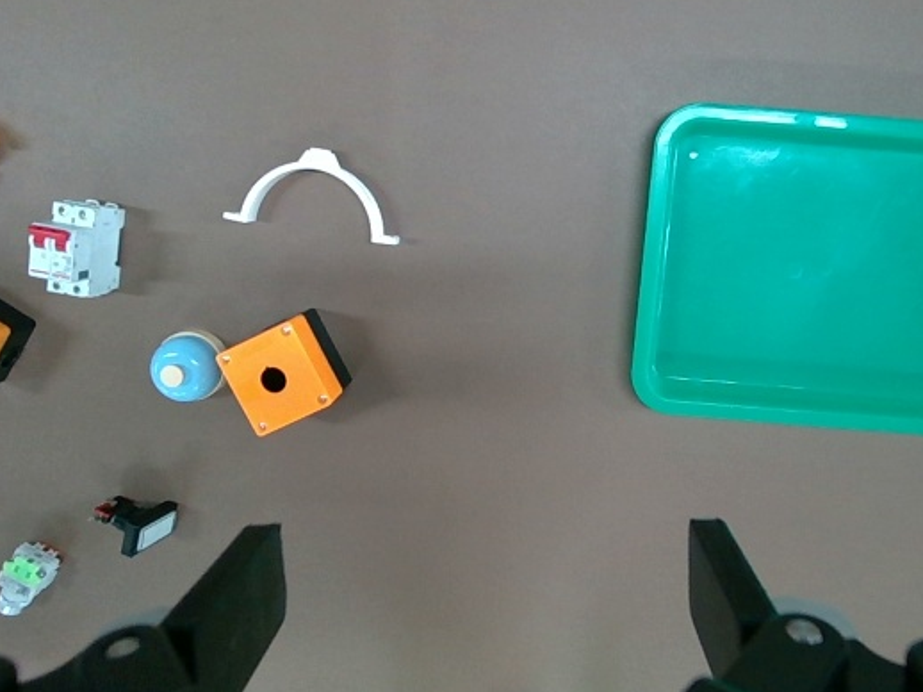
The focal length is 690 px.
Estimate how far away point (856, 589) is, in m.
0.65
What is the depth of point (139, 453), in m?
0.65
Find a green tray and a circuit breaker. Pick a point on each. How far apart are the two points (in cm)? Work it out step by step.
Green tray: at (841, 263), depth ≈ 59.8 cm
Circuit breaker: at (73, 248), depth ≈ 55.2 cm
Difference across the image ≈ 64.0 cm
Depth difference = 59.8 - 55.2 = 4.6 cm
Total distance = sqrt(difference across the image^2 + depth difference^2) = sqrt(64.0^2 + 4.6^2) = 64.2 cm
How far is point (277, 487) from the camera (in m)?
0.65
